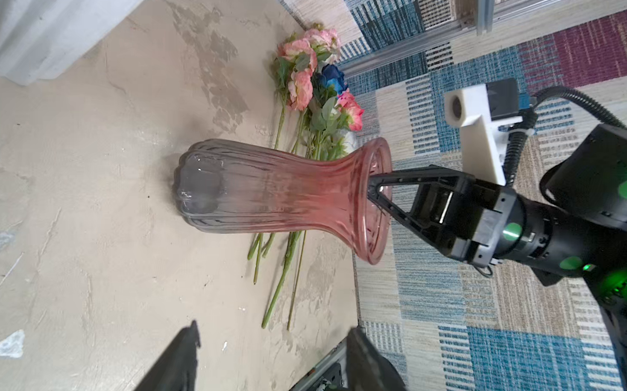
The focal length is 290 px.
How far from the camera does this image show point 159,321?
28.7 cm

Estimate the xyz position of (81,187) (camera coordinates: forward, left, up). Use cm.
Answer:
(22.9, 20.7, 0.6)

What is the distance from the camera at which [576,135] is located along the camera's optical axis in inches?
27.24

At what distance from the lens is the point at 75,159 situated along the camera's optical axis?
0.743 feet

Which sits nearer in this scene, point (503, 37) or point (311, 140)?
point (311, 140)

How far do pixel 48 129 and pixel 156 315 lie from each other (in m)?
0.194

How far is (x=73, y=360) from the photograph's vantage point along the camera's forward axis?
0.705 feet

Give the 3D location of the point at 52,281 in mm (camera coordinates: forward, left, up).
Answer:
(205, 209, -65)

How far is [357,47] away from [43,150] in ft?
2.718

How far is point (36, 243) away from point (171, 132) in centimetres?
16.8

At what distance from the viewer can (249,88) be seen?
1.541 ft

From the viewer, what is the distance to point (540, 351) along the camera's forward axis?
695mm

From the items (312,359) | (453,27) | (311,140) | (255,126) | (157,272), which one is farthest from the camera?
(453,27)

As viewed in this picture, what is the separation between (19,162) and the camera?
0.628 feet

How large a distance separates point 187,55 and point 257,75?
160mm

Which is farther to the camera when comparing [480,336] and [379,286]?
[379,286]

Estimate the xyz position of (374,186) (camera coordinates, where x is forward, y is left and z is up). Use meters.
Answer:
(0.275, -0.054, 0.009)

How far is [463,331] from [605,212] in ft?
1.922

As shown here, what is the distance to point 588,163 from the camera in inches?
10.29

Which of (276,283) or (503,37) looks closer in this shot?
(276,283)

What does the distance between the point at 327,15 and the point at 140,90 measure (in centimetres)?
57.3

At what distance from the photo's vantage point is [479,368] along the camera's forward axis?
73.8cm

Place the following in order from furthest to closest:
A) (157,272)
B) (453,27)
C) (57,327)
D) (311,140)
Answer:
1. (453,27)
2. (311,140)
3. (157,272)
4. (57,327)
